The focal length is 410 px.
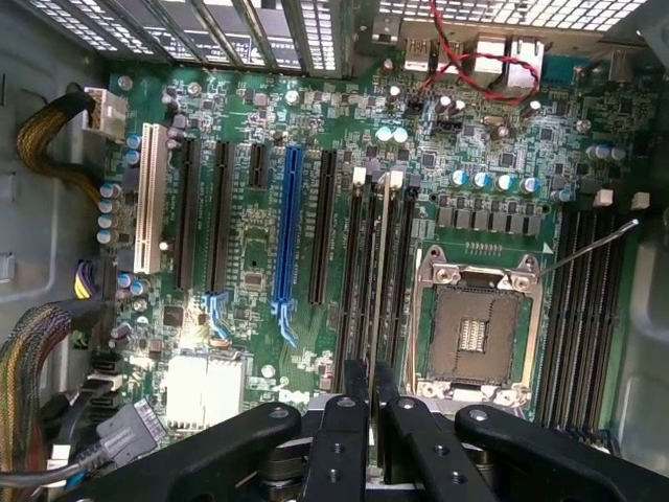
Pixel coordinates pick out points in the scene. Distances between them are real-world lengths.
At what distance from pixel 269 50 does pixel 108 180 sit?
0.404 feet

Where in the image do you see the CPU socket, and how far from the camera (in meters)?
(475, 329), 0.245 meters

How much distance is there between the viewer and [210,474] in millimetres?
83

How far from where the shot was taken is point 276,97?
0.241 metres

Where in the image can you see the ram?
[382, 273]

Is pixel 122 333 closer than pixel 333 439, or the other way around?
pixel 333 439

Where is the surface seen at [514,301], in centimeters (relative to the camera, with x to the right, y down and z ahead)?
(10.7, 2.7, 24.2)

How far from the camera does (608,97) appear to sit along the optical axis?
235 millimetres

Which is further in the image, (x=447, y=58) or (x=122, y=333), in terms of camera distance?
(x=122, y=333)

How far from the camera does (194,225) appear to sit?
243mm

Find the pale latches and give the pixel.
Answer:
(394,180)

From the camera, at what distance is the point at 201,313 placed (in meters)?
0.251

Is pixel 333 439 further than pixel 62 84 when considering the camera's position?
No

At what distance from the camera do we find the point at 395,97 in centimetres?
23.3

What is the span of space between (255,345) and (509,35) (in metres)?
0.219

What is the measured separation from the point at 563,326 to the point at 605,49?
15.3 centimetres

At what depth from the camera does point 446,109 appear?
0.234m

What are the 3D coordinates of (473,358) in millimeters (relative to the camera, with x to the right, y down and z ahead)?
(83, 61, 245)

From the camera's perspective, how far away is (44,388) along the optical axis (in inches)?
9.05

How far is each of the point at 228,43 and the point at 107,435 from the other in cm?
19.5
